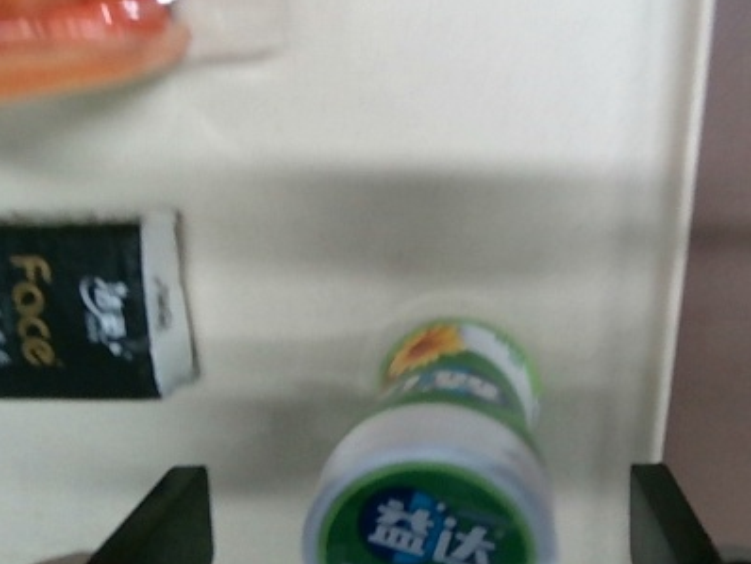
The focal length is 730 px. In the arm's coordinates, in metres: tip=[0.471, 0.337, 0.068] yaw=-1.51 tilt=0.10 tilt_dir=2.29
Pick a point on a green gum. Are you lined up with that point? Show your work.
Green gum: pixel (442, 512)
Spot straight below the gripper: (426, 473)
Gap right in the image: about 0.004 m
Gap up in the image: about -0.004 m
Image right, in the arm's axes = (cos(yaw), sin(yaw)) = (cos(-1.51), sin(-1.51)) = (0.061, -0.998)
Image up, in the arm's axes = (-sin(yaw), cos(yaw)) = (0.998, 0.061)
Move = gap right * image right + gap up * image up = 0.004 * (0.061, -0.998) + (-0.004) * (0.998, 0.061) = (-0.004, -0.004) m
New position = tip + move = (0.471, 0.337) + (-0.004, -0.004) = (0.467, 0.333) m
Distance to move = sqrt((-0.004)^2 + (-0.004)^2) = 0.006 m
Lined up (within 0.02 m)? 0.006 < 0.02, so yes
